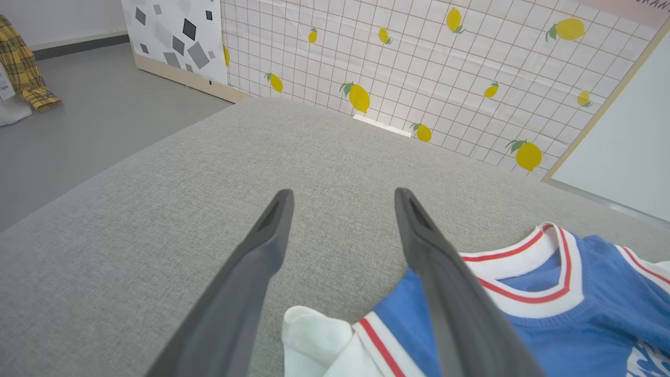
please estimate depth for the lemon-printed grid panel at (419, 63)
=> 30.7 inches
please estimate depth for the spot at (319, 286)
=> 7.3 inches
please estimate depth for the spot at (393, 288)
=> 7.6 inches
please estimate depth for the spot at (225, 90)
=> 43.7 inches
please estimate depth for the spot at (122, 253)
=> 7.3 inches
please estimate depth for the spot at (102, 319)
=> 6.0 inches
